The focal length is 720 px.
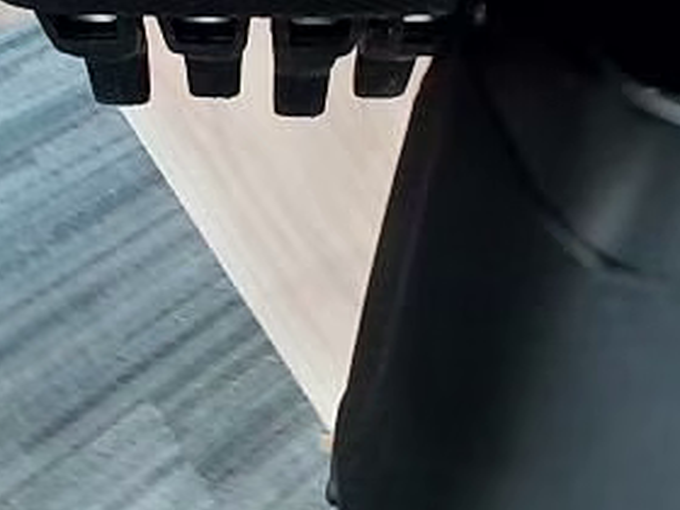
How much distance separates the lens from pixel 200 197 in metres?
0.601

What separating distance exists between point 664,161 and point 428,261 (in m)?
0.016

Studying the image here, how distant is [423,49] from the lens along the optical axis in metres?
0.108

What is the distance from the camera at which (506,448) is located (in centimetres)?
4.8

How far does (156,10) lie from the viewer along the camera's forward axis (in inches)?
3.21

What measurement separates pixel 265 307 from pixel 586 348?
1.914 ft

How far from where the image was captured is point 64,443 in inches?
21.90

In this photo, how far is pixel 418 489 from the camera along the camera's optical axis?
0.174 feet

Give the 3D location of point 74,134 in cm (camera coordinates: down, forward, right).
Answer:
(-10.3, 59.5, -22.7)

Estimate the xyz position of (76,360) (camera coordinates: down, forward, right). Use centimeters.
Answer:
(8.5, 56.9, -21.3)

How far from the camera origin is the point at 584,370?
44 millimetres

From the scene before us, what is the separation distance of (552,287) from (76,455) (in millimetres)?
582

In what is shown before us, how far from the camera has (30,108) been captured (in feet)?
1.911

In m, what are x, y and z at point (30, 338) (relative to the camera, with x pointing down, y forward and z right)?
(0.067, 0.556, -0.246)

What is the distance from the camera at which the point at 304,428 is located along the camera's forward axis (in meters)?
0.643

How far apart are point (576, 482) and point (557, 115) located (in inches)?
0.90
